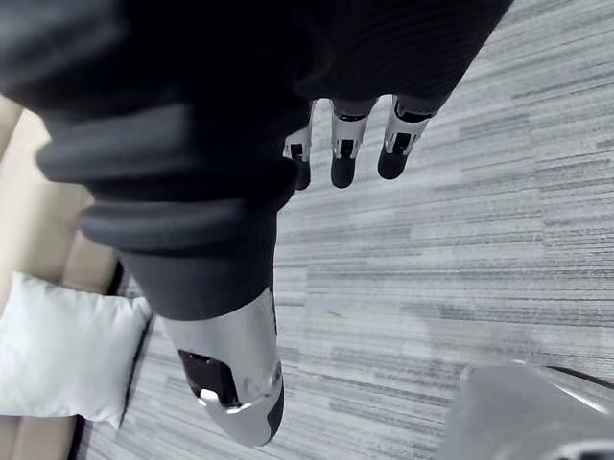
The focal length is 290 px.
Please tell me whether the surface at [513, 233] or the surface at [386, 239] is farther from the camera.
The surface at [386, 239]
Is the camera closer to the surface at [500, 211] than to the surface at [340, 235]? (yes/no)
Yes
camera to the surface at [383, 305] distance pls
60.7 cm
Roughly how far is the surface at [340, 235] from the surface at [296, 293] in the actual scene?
18.1 cm
